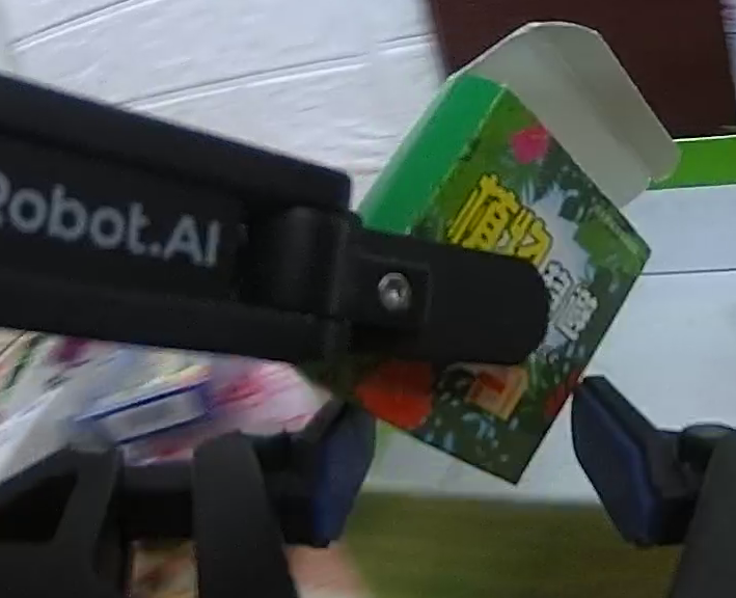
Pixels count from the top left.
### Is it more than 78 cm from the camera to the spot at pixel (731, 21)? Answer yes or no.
no

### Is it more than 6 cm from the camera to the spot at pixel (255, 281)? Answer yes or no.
yes

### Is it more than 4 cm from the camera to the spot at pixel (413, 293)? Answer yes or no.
yes

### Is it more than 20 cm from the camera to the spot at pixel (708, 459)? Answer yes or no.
no

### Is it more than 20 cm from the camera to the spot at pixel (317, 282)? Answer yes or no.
no

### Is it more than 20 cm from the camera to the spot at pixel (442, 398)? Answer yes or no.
no

